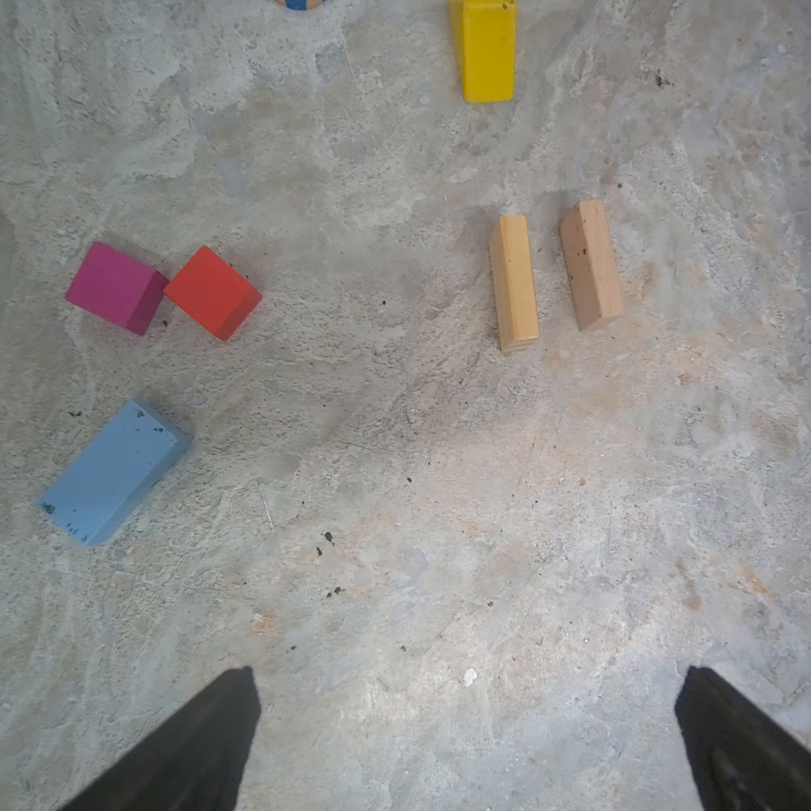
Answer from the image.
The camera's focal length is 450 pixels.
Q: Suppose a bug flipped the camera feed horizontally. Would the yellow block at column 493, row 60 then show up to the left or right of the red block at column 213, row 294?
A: left
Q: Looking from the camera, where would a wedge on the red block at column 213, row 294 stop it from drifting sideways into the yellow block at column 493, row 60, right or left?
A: right
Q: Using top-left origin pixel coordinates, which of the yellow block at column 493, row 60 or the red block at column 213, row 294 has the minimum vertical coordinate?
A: the yellow block
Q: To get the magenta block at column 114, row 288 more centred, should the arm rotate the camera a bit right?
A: no
